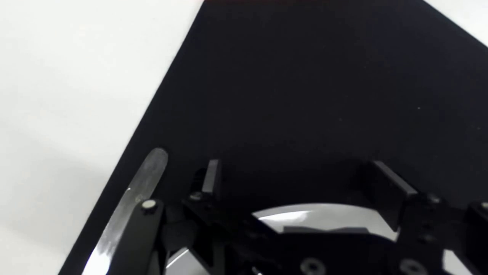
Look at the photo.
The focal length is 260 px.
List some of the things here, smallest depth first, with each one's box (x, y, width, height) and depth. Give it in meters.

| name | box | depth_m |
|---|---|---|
| black placemat | [61, 0, 427, 274] | 0.150 |
| silver table knife | [82, 148, 86, 127] | 0.159 |

